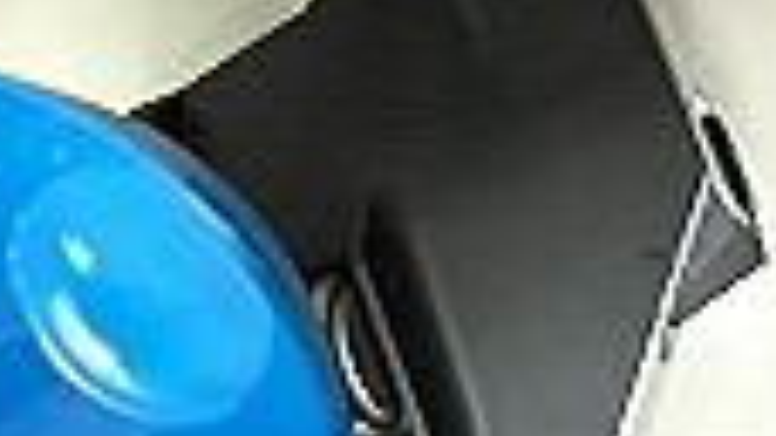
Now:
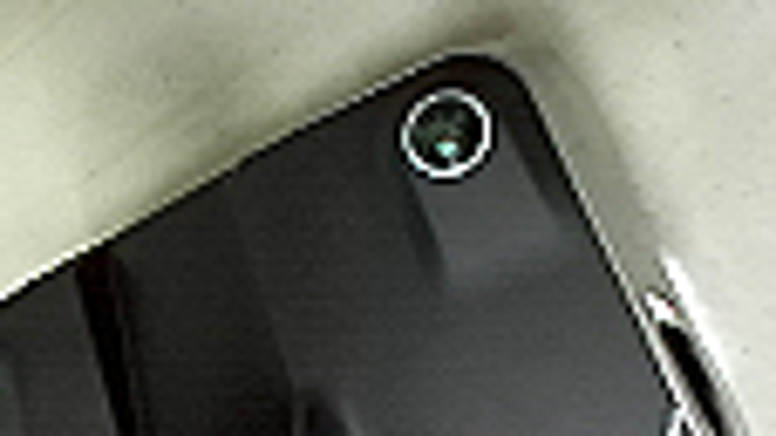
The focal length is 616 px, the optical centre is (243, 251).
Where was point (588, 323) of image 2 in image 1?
[635, 106]
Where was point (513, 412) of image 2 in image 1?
[559, 194]
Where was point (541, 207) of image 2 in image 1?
[600, 3]
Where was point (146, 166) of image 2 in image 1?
[210, 45]
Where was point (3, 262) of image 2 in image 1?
hidden
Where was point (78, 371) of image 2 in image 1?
hidden
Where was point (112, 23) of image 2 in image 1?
out of view
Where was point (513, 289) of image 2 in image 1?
[568, 82]
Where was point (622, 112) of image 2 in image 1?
out of view
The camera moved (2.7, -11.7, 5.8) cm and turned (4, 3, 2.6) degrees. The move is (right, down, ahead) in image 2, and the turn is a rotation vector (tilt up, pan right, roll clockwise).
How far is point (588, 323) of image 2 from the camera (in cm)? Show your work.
In image 1: (635, 106)
Lens distortion: small
With the camera's turn undone = (635, 106) rotated by (-4, -3, -2.6) degrees = (580, 138)
Disparity in y = 138 − 323 = -185 px
Pixels from centre = 138 − 251 = -113 px
Depth = (focal length × move down − pixels from centre × move ahead) / disparity = (616 × (-11.7) − (-113) × 5.8) / (-185) = (-7207.2 − (-655.4)) / (-185) = -6551.8 / (-185) = 35.4 cm
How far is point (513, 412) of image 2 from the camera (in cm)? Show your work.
In image 1: (559, 194)
Lens distortion: small
With the camera's turn undone = (559, 194) rotated by (-4, -3, -2.6) degrees = (516, 225)
Disparity in y = 225 − 412 = -187 px
Pixels from centre = 225 − 251 = -26 px
Depth = (focal length × move down − pixels from centre × move ahead) / disparity = (616 × (-11.7) − (-26) × 5.8) / (-187) = (-7207.2 − (-150.8)) / (-187) = -7056.4 / (-187) = 37.7 cm
